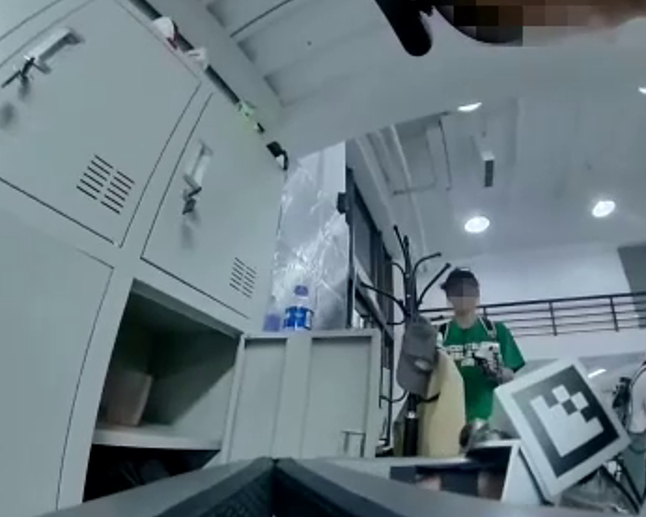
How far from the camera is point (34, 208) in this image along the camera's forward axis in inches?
8.40

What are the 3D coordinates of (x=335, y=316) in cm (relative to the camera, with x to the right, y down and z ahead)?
(4.2, 18.3, 90.0)

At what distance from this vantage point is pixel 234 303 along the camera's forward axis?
48.8 centimetres

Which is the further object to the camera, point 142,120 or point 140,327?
point 140,327

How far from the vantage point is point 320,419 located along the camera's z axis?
0.380 metres

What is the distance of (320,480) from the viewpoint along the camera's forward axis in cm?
8.0

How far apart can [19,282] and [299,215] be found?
2.227ft

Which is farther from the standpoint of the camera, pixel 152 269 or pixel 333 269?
pixel 333 269

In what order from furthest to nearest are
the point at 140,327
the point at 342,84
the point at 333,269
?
1. the point at 342,84
2. the point at 333,269
3. the point at 140,327

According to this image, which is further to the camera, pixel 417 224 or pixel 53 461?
pixel 417 224

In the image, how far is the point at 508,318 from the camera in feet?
18.230

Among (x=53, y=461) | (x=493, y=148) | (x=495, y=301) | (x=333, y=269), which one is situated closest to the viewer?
(x=53, y=461)

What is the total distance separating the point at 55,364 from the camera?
19.5 cm

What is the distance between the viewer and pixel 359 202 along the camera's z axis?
5020mm

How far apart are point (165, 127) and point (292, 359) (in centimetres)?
44.2

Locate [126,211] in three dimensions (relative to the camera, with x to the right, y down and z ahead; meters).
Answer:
(-0.257, -0.075, 0.326)

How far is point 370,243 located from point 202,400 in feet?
16.707

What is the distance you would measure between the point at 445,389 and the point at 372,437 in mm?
670

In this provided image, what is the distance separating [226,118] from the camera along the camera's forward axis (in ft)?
1.912

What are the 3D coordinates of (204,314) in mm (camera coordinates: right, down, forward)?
(-190, 87, 421)

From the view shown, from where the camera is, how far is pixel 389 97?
1399 mm

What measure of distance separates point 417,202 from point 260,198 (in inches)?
209.13

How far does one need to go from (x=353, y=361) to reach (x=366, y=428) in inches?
3.98
